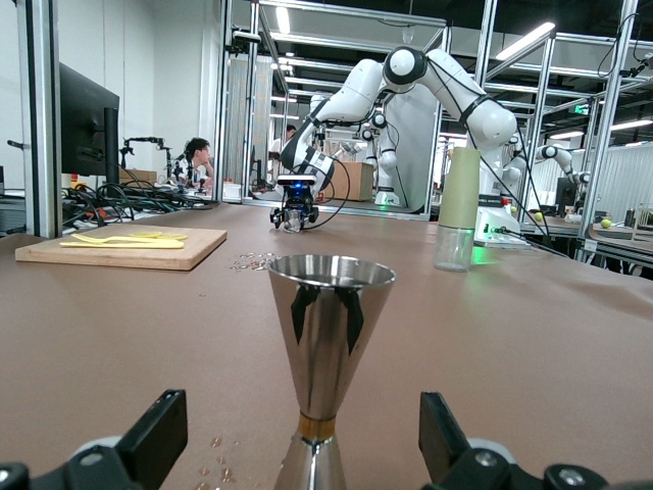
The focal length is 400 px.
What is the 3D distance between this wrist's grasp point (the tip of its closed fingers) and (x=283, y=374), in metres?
0.143

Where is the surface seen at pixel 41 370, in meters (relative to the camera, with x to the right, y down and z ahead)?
(-0.204, 0.085, 0.276)

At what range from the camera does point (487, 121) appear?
1.007 meters

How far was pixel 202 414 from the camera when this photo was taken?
0.241 meters

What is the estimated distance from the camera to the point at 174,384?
27.3cm

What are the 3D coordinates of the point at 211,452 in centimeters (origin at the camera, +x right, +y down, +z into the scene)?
(-6.3, 10.8, 20.9)

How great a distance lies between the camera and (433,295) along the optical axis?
1.872 ft

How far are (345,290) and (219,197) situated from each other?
1.856m

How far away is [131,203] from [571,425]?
4.419 feet

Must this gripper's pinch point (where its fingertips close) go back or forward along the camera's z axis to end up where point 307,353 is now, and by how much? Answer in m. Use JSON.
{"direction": "back", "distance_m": 0.028}

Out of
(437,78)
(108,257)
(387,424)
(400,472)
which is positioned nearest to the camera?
(400,472)

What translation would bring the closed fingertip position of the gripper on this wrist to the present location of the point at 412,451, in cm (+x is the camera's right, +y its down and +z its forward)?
(5.7, 5.3, 6.0)

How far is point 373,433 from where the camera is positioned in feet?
0.783

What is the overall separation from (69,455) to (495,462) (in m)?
0.205

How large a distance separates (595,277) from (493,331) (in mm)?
541

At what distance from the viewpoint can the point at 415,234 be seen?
1.322 metres

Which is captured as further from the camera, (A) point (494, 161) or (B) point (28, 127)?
(A) point (494, 161)

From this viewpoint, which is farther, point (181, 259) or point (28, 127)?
point (28, 127)

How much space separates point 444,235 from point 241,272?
397 mm

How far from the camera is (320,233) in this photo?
113.4cm

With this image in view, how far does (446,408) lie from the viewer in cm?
13.4

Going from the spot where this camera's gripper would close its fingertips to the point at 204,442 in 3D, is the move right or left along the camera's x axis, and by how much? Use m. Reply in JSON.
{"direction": "left", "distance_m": 0.059}

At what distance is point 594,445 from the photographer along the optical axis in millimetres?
245

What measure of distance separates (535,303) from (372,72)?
81.4 centimetres

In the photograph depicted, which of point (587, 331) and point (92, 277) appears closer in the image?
point (587, 331)

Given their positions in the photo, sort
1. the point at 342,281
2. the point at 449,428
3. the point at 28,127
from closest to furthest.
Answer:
the point at 449,428 < the point at 342,281 < the point at 28,127

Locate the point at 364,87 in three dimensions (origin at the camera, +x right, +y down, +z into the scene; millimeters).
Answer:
(97, -457, 1112)
